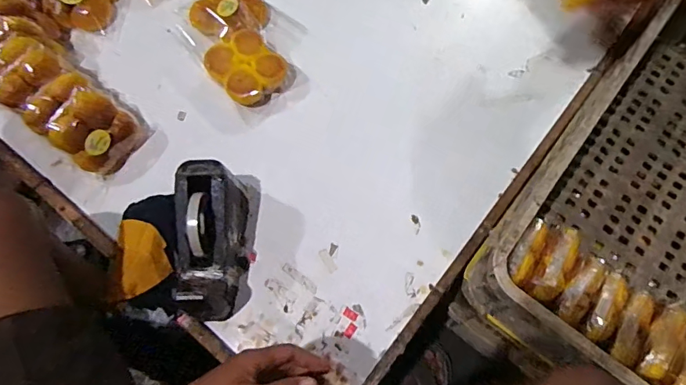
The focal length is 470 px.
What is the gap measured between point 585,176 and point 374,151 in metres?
0.33

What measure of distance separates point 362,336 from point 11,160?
23.46 inches

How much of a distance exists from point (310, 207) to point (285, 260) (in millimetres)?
91

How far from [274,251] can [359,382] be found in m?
0.22

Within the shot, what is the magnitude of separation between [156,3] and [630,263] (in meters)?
0.88

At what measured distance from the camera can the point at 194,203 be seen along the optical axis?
0.60 metres

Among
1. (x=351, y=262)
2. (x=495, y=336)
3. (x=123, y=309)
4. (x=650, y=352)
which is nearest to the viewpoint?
(x=650, y=352)

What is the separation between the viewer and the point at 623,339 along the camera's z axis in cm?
55.0

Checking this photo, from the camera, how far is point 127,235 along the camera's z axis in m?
0.65

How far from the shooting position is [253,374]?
0.43m

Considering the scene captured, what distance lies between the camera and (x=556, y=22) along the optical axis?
81.4 centimetres

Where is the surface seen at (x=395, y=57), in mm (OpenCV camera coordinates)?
(90, -233, 802)

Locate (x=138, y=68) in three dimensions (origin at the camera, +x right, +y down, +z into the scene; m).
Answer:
(-0.351, -0.214, 0.798)

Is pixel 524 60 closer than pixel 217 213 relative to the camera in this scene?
No

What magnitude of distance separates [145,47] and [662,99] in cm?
87.7

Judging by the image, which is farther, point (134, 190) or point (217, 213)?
point (134, 190)

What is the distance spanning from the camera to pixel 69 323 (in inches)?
20.76

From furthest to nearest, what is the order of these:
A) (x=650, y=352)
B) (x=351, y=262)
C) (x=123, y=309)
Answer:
(x=351, y=262) → (x=123, y=309) → (x=650, y=352)

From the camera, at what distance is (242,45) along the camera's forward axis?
2.451ft

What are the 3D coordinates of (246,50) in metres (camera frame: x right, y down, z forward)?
(-0.153, -0.228, 0.744)

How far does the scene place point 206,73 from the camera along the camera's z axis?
764mm

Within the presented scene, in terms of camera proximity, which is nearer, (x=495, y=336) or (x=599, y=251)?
(x=599, y=251)

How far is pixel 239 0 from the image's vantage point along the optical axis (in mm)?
788
